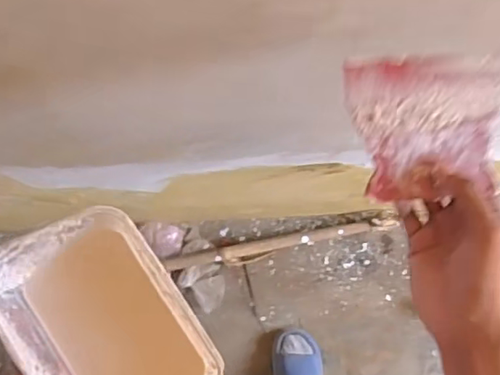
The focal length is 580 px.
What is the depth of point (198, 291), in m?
1.442
